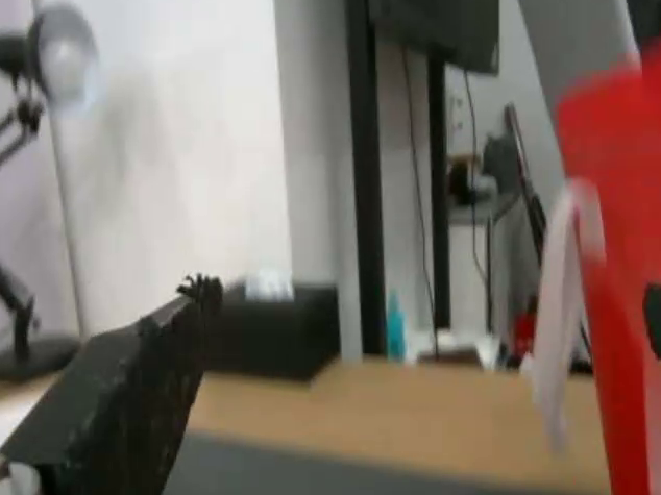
Operator: Which is closer to the camera if you compare the white loop handle at [559, 327] and the spot at pixel [437, 476]?
Robot: The white loop handle at [559, 327]
Operator: distance camera the spot at pixel [112, 354]
Roughly is fine.
Robot: 10 centimetres
Operator: Estimate depth: the spot at pixel [646, 250]. Roughly is fine.
Robot: 21 centimetres
Operator: How far into the scene is the spot at pixel [301, 69], counting from the camera? Roughly is fine.
Robot: 95 centimetres
Operator: the spot at pixel [426, 33] vs the spot at pixel [431, 216], which is further away
Robot: The spot at pixel [431, 216]
Operator: What is the true 3D distance from the spot at pixel [112, 354] to the white loop handle at [559, 327]? Roughly is fine.
Robot: 25 centimetres
Operator: Give the depth of the spot at pixel [605, 59] relative to the camera. Roughly is fine.
Robot: 146 centimetres
